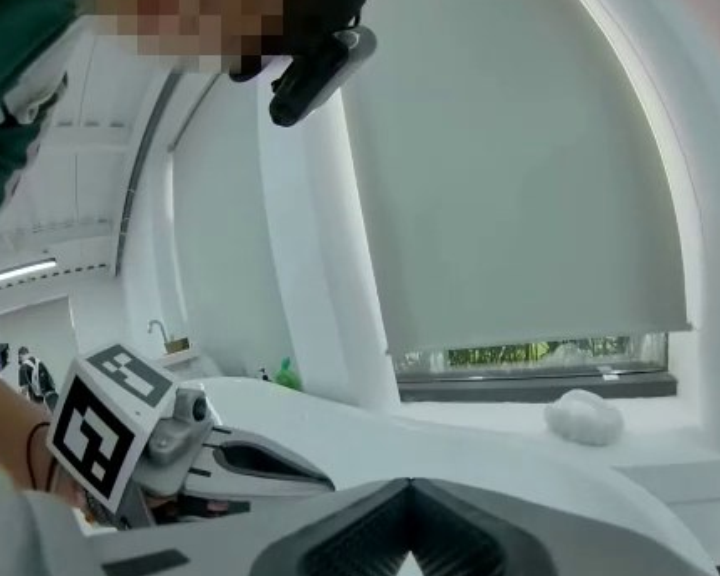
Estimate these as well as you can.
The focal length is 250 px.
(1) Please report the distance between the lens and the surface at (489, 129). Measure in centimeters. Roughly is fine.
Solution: 51cm
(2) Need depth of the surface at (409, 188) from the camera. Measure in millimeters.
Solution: 641mm
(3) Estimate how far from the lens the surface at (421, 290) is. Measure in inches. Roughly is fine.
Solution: 25in
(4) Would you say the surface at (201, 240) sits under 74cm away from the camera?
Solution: No
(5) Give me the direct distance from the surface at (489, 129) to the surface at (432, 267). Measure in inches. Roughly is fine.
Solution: 14in
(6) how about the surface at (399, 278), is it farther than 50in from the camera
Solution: No
